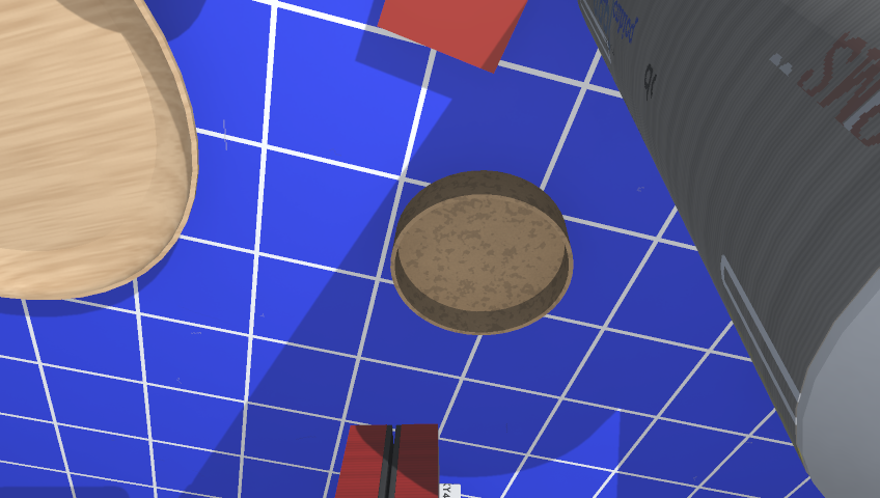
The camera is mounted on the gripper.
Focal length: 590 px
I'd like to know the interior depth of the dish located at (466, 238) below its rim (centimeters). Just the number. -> 1.0
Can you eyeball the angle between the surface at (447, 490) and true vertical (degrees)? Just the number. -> 1
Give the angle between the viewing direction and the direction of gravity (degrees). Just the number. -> 38
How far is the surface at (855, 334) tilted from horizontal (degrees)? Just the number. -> 45
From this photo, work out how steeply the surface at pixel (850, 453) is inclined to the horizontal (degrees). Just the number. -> 45
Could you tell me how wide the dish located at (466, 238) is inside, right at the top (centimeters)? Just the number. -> 5.5
